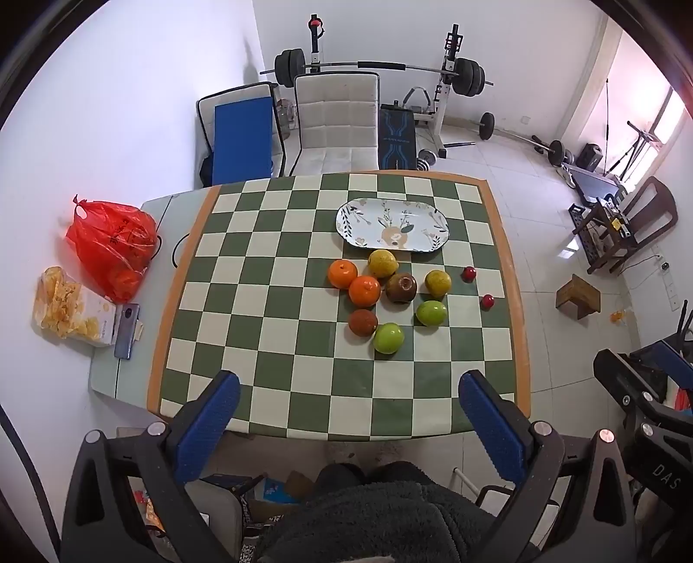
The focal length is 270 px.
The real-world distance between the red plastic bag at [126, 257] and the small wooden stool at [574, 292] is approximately 201.6 cm.
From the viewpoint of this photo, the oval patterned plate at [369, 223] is 64.4 cm away.
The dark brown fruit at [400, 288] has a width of 6.4 cm.
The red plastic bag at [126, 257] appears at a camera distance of 53.6 cm.
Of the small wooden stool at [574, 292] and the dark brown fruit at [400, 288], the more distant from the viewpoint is the small wooden stool.
